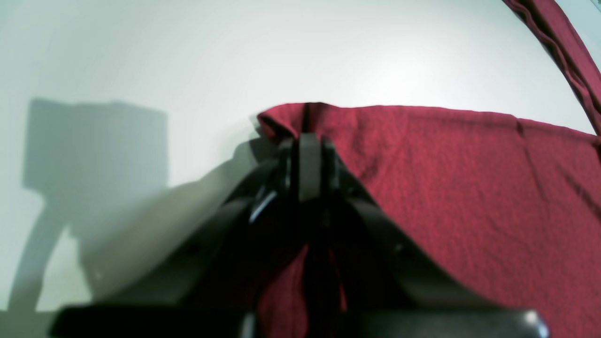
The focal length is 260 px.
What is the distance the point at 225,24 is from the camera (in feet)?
0.468

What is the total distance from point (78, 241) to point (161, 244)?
2.9cm

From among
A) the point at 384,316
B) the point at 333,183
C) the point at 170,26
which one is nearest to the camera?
the point at 384,316

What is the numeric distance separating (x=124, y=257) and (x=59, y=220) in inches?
1.06

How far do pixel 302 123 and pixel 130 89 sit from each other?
0.082 m

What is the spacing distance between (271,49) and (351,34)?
61 mm

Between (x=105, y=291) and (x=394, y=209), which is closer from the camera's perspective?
(x=105, y=291)

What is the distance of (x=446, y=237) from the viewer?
14.2 centimetres

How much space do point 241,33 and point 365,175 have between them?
10.6 centimetres

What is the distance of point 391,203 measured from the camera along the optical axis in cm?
13.7

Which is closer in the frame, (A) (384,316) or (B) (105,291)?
(A) (384,316)

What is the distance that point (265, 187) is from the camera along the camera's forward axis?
3.48 inches

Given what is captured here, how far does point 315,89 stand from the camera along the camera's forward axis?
0.150m

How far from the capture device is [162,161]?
0.112 meters

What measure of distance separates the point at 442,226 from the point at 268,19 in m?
0.159

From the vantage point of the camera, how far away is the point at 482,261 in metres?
0.145

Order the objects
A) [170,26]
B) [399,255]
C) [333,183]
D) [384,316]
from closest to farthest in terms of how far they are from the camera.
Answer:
[384,316] → [399,255] → [333,183] → [170,26]

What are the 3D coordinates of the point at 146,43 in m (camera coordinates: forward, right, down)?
(0.125, -0.078, -0.063)

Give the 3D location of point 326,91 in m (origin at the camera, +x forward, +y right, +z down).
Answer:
(0.152, 0.012, -0.048)

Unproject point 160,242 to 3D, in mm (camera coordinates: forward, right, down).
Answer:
(103, -59, 29)

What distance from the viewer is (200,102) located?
0.413ft

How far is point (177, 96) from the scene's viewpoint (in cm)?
12.3

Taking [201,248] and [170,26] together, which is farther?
[170,26]
